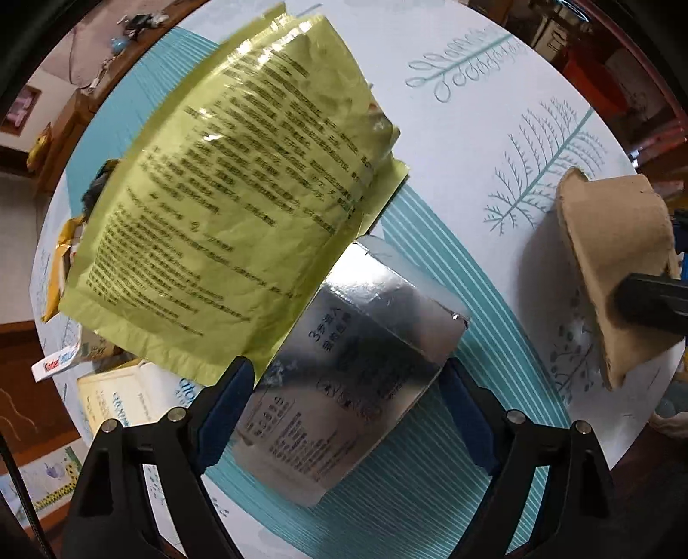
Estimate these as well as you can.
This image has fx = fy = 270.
Which is the closer of the two, the spot at (x=503, y=386) or the spot at (x=212, y=462)? Reply in plain English. Answer: When the spot at (x=503, y=386) and the spot at (x=212, y=462) are compared by distance to the camera, the closer is the spot at (x=212, y=462).
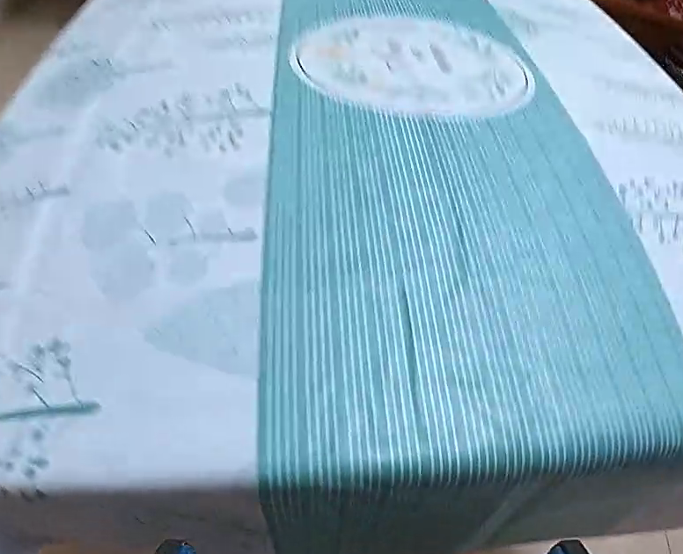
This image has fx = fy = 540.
Which is the closer of the two, the spot at (x=91, y=388) or the spot at (x=237, y=218)? Reply in plain English. Answer: When the spot at (x=91, y=388) and the spot at (x=237, y=218) are compared by distance to the camera, the closer is the spot at (x=91, y=388).
